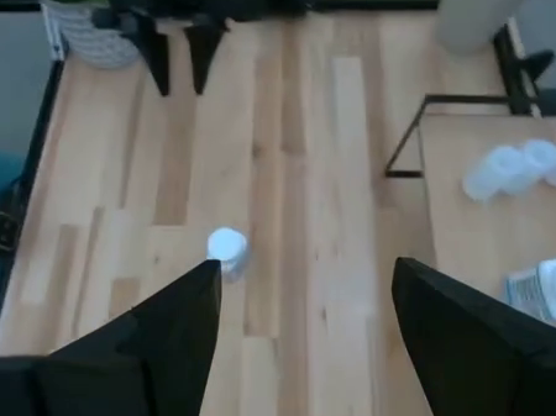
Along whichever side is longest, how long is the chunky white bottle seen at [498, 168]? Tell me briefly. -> The overall length of the chunky white bottle seen at [498, 168] works out to 6.2 centimetres.
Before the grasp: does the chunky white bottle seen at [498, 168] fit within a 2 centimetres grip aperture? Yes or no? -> no
